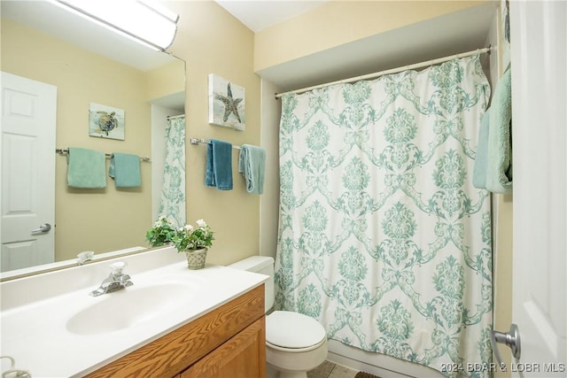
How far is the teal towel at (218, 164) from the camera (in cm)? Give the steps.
Opposite edges: (219, 140), (219, 189)
Physical size ≈ 30.1 cm
Size in pixels = 189 − 140 = 49 px
Focal length ≈ 240 px
Distance from the camera = focal length × physical size ÷ size in pixels = 240 × 30.1 ÷ 49 = 147.4 cm
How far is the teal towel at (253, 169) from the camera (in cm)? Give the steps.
Opposite edges: (253, 145), (251, 193)
Physical size ≈ 33.5 cm
Size in pixels = √((253 − 251)² + (193 − 145)²) = 48 px
Distance from the camera = focal length × physical size ÷ size in pixels = 240 × 33.5 ÷ 48 = 167.5 cm
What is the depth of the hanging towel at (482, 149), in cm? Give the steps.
Opposite edges: (483, 113), (479, 188)
Physical size ≈ 34.6 cm
Size in pixels = √((483 − 479)² + (188 − 113)²) = 75 px
Distance from the camera = focal length × physical size ÷ size in pixels = 240 × 34.6 ÷ 75 = 110.7 cm
